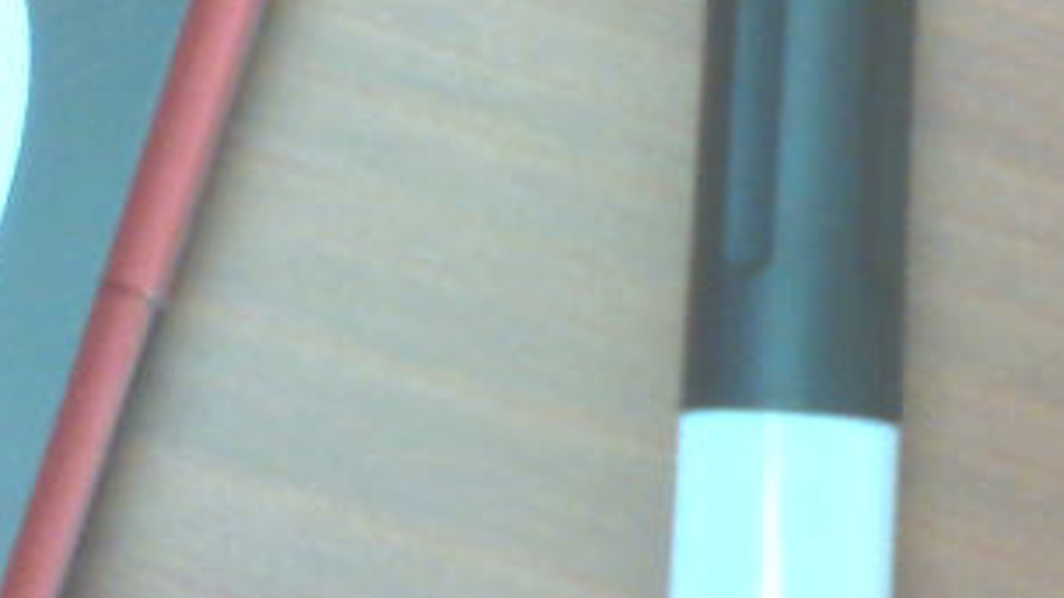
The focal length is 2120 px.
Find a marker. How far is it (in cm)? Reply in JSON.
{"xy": [789, 435], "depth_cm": 13.6}
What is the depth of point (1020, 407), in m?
0.150
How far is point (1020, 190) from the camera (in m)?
0.151
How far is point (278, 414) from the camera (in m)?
0.150
